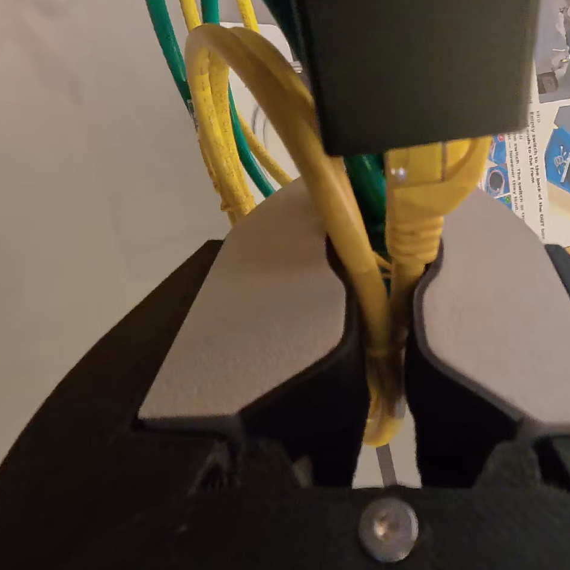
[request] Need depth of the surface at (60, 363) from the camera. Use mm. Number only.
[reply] 286
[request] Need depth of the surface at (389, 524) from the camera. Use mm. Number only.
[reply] 55
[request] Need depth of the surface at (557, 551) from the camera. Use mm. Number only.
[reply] 49
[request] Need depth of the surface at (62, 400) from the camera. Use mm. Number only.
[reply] 76
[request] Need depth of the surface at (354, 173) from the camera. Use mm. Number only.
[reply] 83
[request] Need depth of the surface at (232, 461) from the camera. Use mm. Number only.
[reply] 68
